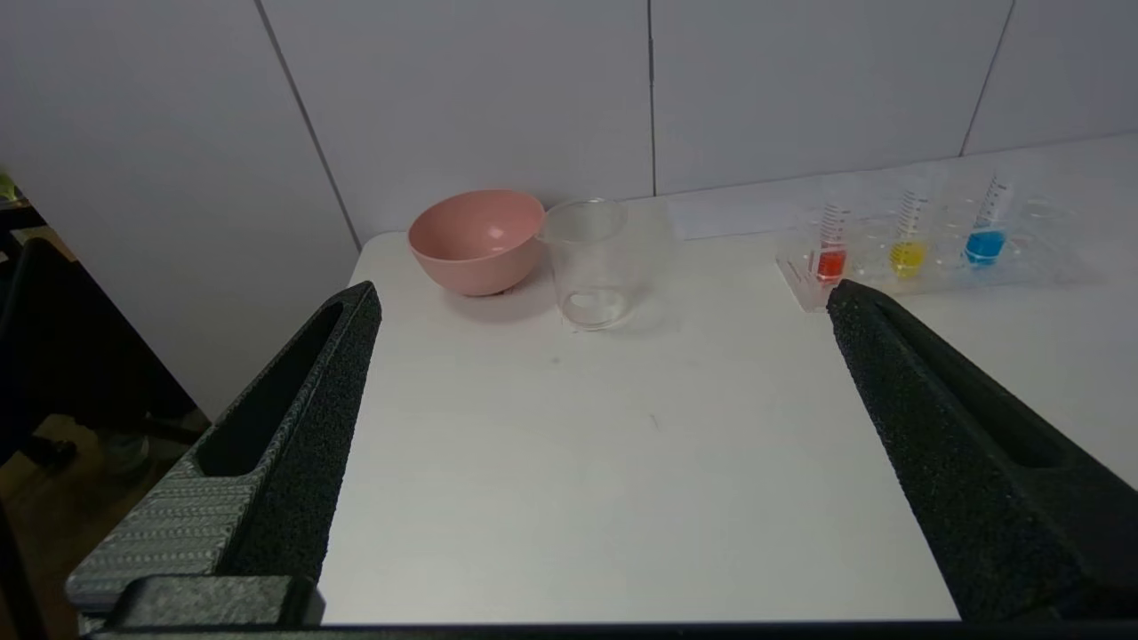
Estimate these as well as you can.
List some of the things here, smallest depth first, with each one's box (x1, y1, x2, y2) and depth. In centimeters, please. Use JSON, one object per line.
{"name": "test tube", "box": [964, 160, 1032, 267], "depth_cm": 48.7}
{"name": "test tube", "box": [889, 165, 944, 278], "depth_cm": 52.8}
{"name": "test tube", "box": [811, 176, 856, 283], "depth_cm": 53.4}
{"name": "clear test tube rack", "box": [776, 197, 1083, 311], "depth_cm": 55.2}
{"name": "clear glass beaker", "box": [539, 198, 640, 330], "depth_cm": 58.6}
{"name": "pink bowl", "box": [408, 189, 545, 296], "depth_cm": 66.6}

